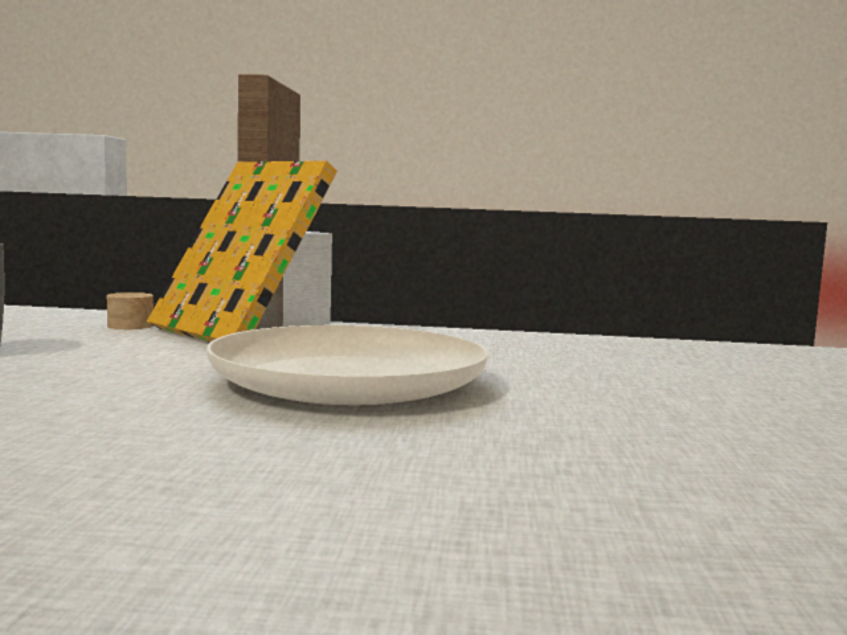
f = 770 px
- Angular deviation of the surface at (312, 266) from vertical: 0°
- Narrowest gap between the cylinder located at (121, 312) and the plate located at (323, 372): 17.6 centimetres
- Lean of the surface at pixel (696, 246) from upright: 0°
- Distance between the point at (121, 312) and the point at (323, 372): 25.3 centimetres
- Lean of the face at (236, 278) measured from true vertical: 33°
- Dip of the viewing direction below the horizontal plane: 8°
